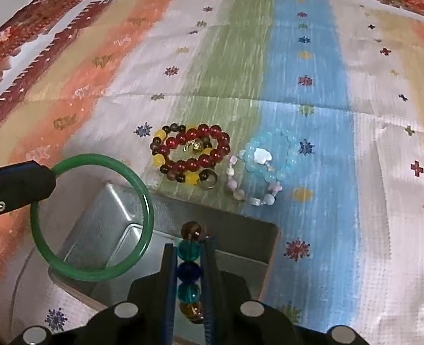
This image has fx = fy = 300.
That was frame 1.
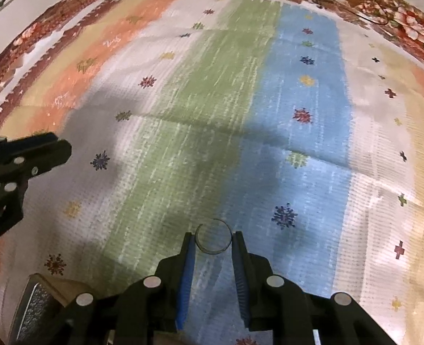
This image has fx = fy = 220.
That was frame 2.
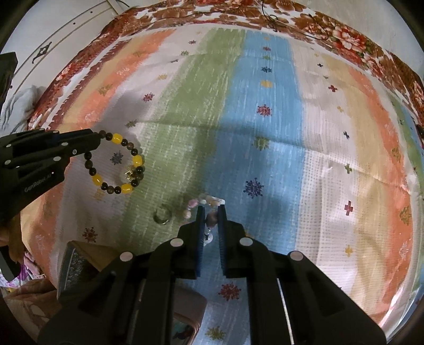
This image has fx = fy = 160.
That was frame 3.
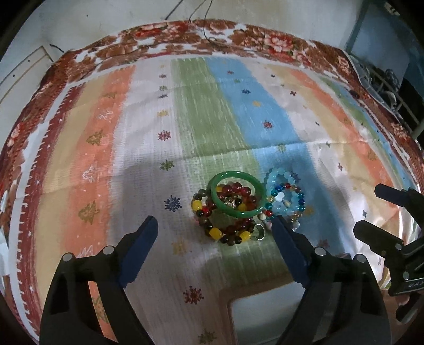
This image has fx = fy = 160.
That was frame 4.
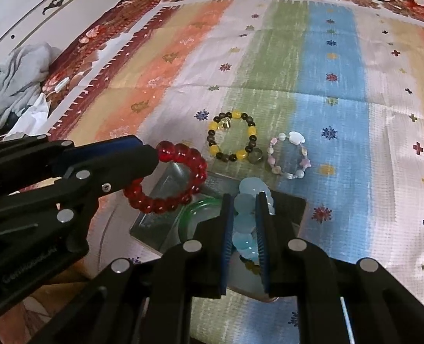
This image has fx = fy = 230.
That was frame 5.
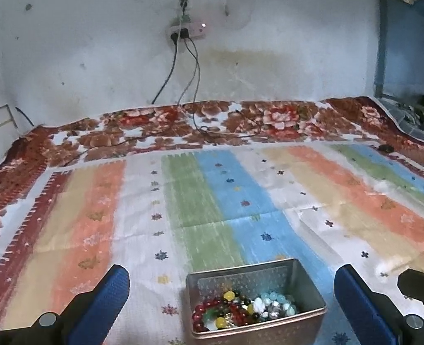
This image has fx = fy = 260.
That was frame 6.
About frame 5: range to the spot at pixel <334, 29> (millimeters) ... 392
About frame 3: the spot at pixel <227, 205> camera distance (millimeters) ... 174
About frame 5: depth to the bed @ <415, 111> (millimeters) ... 253
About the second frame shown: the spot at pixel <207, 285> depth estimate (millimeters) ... 162
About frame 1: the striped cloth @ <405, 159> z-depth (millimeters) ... 289
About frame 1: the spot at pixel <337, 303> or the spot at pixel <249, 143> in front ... spot at pixel <337, 303>
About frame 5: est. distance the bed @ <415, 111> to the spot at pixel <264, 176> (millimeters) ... 272
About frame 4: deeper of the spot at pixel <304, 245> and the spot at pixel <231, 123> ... spot at pixel <231, 123>
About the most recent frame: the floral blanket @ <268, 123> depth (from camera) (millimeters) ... 1102
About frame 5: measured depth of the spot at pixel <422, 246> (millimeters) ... 173
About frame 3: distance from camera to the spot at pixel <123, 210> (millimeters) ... 179
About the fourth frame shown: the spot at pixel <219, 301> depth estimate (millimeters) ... 147
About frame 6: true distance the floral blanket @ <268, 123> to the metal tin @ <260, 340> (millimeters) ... 992
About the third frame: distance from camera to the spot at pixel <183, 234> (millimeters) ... 88
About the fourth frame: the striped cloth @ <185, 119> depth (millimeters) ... 279
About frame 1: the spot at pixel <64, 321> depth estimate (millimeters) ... 215
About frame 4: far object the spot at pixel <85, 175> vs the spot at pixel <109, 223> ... spot at pixel <85, 175>
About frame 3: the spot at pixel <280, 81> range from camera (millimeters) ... 239
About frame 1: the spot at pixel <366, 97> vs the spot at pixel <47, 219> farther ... spot at pixel <366, 97>
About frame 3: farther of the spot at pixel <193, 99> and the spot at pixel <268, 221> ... spot at pixel <193, 99>
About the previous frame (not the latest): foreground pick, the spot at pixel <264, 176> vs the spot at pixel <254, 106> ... spot at pixel <264, 176>
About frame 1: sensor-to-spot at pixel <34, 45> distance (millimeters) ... 564
